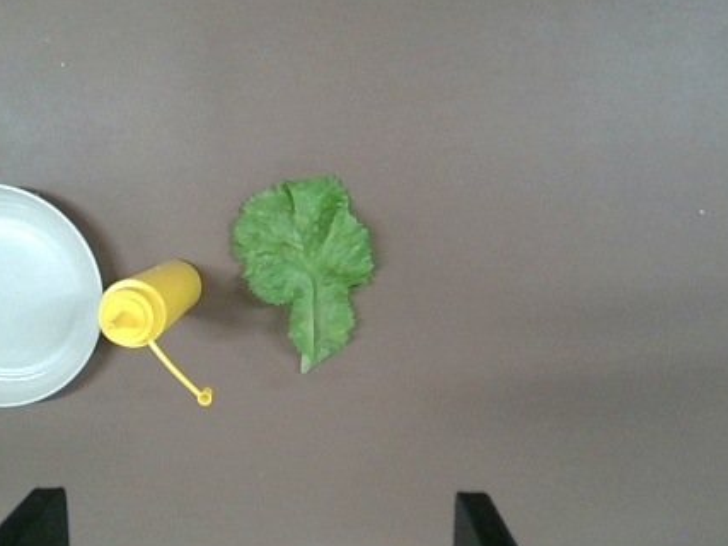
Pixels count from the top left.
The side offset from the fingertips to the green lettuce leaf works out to 0.006 metres right.
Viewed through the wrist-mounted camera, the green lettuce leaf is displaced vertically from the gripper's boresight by 0.030 metres up.
